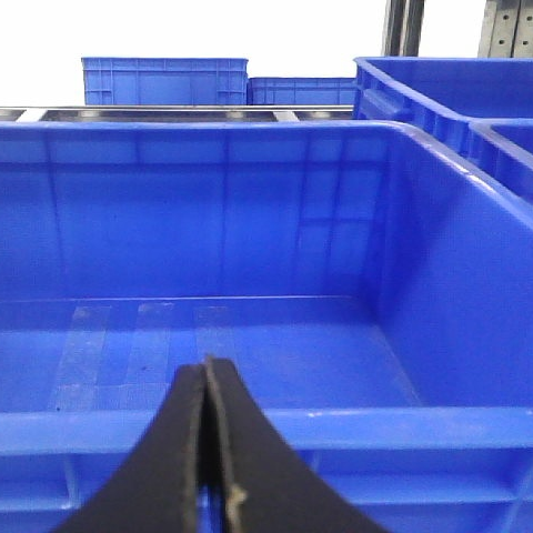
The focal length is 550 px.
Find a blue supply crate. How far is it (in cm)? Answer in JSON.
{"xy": [116, 80], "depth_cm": 145.9}
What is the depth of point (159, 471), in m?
0.07
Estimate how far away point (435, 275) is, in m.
0.37
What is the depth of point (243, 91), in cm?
152.6
